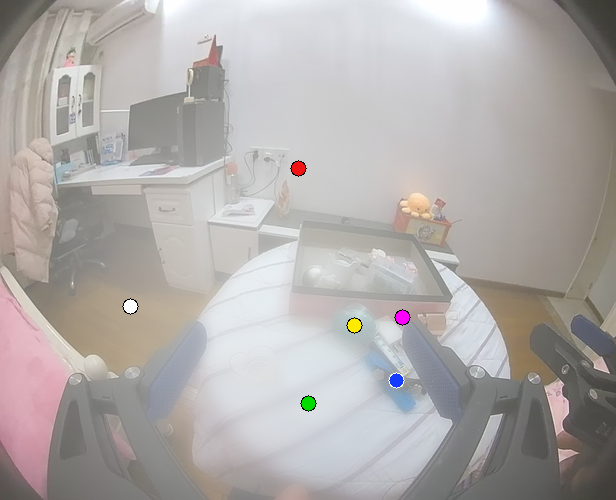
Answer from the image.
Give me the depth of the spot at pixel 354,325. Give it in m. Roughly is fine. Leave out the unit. 0.32
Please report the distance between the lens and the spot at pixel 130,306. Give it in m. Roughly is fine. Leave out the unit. 1.15
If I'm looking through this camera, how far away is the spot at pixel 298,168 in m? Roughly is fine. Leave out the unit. 1.40
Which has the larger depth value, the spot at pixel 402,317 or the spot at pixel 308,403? spot at pixel 402,317
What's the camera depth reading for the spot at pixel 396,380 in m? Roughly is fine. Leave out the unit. 0.25
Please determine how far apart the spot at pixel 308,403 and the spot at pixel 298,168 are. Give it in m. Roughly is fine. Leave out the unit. 1.35
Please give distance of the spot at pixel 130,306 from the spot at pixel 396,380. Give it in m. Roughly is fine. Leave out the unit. 1.49
